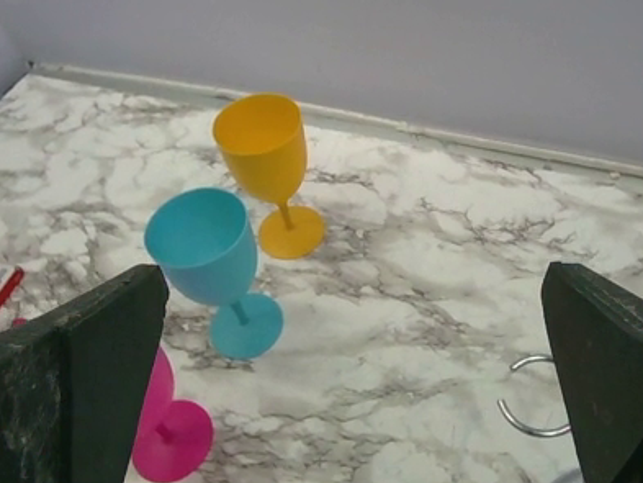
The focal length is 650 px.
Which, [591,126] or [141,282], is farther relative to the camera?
[591,126]

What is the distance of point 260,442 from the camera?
0.590m

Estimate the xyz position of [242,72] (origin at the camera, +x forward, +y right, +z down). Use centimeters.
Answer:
(85.9, -10.4, -22.5)

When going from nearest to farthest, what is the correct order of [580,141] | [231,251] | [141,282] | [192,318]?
[141,282] < [231,251] < [192,318] < [580,141]

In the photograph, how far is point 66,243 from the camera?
0.769 metres

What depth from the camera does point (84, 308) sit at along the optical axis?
0.392 ft

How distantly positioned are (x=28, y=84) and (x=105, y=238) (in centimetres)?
35.9

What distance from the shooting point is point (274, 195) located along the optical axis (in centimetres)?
63.1

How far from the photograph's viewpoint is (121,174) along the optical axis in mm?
823

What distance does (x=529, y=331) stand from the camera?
1.988ft

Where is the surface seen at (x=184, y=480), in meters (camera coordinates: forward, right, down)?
(0.581, -0.117, 0.205)

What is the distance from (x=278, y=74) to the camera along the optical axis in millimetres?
835

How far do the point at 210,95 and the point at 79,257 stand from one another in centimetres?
28.5

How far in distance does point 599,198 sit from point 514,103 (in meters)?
0.144

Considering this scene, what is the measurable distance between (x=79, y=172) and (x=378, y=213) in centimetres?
39.1

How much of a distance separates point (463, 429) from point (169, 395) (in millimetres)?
250

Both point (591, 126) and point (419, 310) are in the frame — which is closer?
point (419, 310)

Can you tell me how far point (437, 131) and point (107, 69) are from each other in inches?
20.05

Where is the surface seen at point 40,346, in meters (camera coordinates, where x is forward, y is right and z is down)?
(0.103, -0.042, 0.016)

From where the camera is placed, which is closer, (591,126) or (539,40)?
(539,40)

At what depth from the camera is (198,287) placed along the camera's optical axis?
0.535m

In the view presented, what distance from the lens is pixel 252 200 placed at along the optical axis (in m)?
0.763

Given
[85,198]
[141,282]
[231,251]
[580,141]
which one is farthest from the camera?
[85,198]
